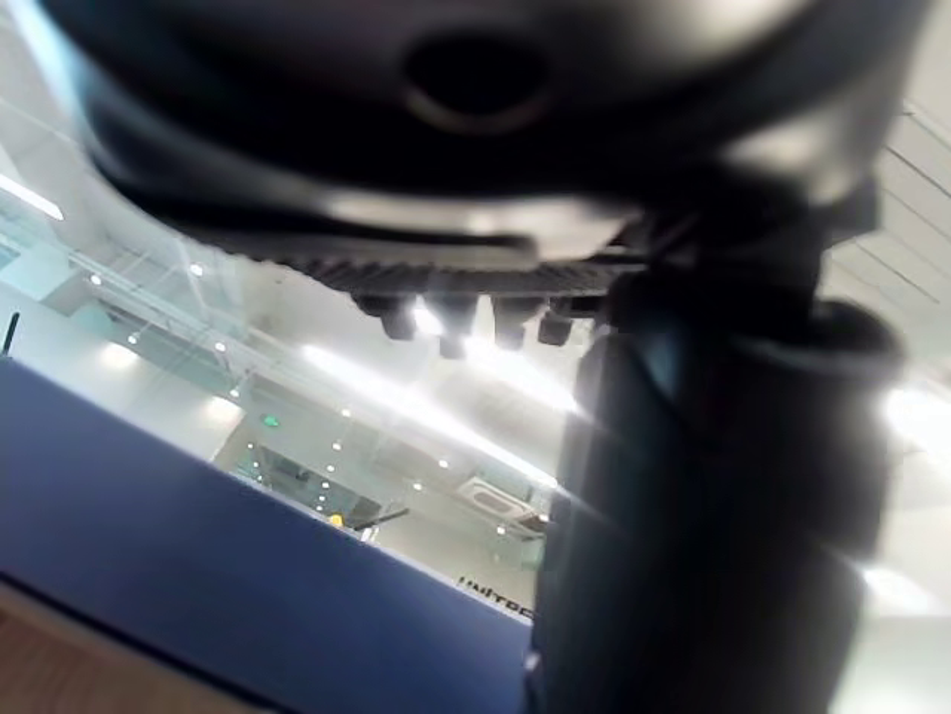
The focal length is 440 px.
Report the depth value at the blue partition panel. The depth is 67 mm.
